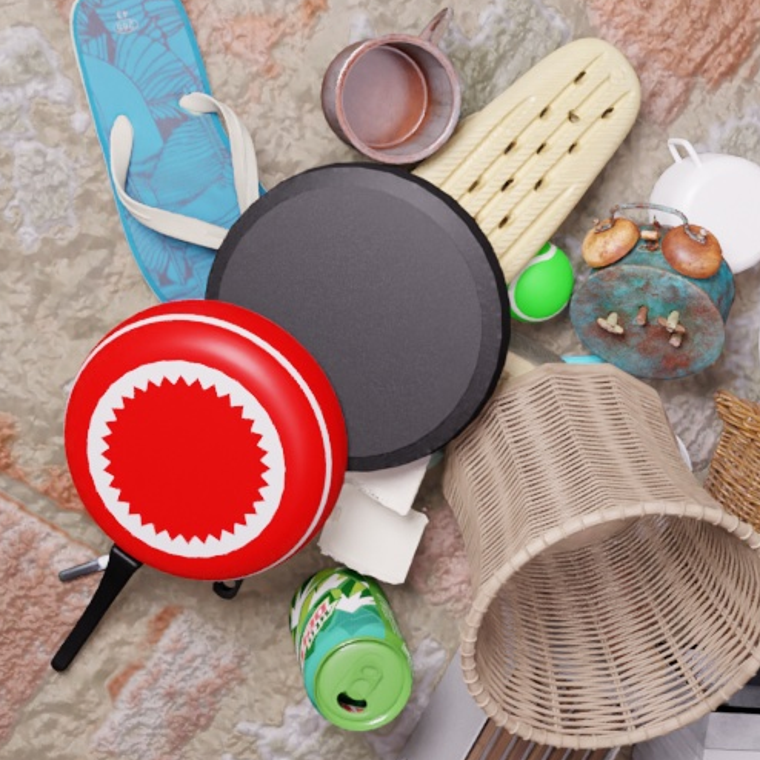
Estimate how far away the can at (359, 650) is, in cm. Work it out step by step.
Edge pixels: (332, 568), (371, 731)
True size ≈ 13.0 cm
Size in pixels = √((371 − 332)² + (731 − 568)²) = 168 px
Focal length ≈ 1410 px
Distance = focal length × true size ÷ size in pixels = 1410 × 13.0 ÷ 168 = 109.1 cm
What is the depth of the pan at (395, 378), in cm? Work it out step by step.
Edge pixels: (373, 163), (375, 578)
True size ≈ 30.3 cm
Size in pixels = √((375 − 373)² + (578 − 163)²) = 415 px
Distance = focal length × true size ÷ size in pixels = 1410 × 30.3 ÷ 415 = 102.9 cm
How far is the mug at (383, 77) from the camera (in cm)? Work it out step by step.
Edge pixels: (446, 8), (362, 155)
True size ≈ 12.4 cm
Size in pixels = √((446 − 362)² + (155 − 8)²) = 169 px
Distance = focal length × true size ÷ size in pixels = 1410 × 12.4 ÷ 169 = 103.5 cm
